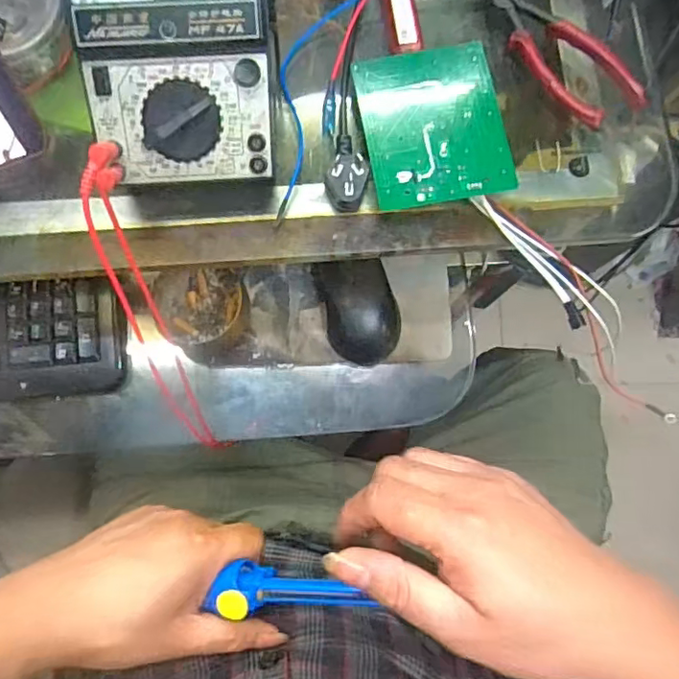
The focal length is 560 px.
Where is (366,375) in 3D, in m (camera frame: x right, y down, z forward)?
(0.024, 0.032, 0.499)

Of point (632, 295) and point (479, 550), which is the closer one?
point (479, 550)

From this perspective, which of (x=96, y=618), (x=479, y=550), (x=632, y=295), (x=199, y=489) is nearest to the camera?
(x=479, y=550)

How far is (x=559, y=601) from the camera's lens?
257 millimetres

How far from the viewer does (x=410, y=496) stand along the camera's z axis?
0.903 ft

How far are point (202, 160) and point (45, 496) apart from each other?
3.083 ft

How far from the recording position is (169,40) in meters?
0.314

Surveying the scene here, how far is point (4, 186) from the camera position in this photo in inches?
14.52

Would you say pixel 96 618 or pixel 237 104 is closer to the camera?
pixel 96 618

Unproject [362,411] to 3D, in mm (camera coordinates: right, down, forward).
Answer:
(20, 63, 489)

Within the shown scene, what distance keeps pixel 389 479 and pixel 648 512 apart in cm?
136.7

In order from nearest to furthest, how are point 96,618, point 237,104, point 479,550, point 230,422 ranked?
point 479,550 → point 96,618 → point 237,104 → point 230,422

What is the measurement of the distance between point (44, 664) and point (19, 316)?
11.06 inches

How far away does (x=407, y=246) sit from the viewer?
39.0 cm

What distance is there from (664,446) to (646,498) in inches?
5.23

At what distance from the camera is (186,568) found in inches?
12.65

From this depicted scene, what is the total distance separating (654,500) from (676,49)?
118.8cm

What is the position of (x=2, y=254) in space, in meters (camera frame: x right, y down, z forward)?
(-0.227, -0.057, 0.370)

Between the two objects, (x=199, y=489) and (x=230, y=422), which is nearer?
(x=230, y=422)

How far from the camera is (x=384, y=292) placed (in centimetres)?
47.8

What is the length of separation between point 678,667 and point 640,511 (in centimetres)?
131.0

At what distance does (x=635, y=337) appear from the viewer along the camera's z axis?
1394 mm

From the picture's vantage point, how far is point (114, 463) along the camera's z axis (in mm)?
562
